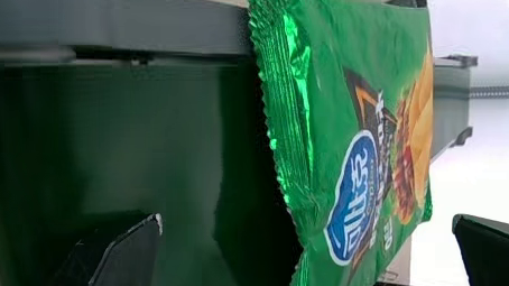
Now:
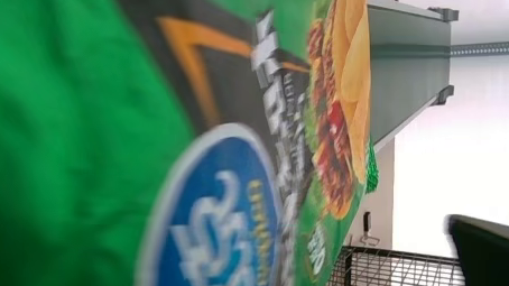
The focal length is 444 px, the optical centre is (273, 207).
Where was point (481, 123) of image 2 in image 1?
[499, 164]
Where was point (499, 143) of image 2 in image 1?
out of view
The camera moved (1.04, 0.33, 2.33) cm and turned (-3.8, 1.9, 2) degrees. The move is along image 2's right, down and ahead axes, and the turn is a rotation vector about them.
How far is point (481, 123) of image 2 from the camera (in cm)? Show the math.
Match in image 1: (499, 164)
Lens distortion: small
Without the rotation = (499, 164) rotated by (3.8, -1.9, -2) degrees = (481, 127)
Shift in y = 127 - 123 = 4 px, too small to triangulate
Depth ~ 84.7 cm
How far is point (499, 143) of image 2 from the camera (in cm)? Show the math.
Match in image 1: out of view, so can't triangulate
Depth ~ 83.9 cm
